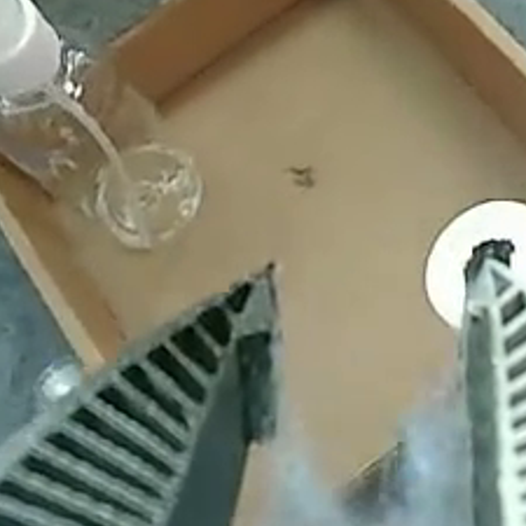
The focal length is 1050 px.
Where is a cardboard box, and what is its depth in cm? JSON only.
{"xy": [510, 50], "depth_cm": 29.2}
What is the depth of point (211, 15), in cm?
34.2
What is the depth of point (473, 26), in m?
0.300
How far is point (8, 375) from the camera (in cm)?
33.5
